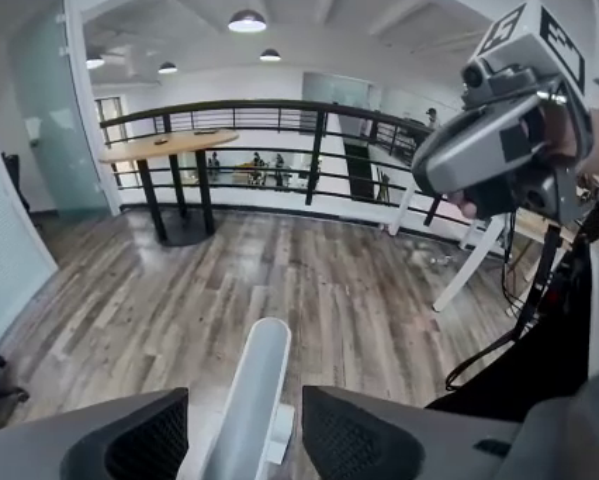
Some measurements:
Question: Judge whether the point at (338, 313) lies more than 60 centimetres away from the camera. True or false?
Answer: True

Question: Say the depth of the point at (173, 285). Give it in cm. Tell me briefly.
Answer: It's roughly 112 centimetres from the lens.

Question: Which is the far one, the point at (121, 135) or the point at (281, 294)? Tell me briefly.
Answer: The point at (121, 135) is deeper.

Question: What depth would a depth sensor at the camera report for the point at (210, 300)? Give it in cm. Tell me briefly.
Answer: The camera is 108 centimetres from the point at (210, 300).

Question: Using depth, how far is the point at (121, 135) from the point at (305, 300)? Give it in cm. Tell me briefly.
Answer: ~710 centimetres

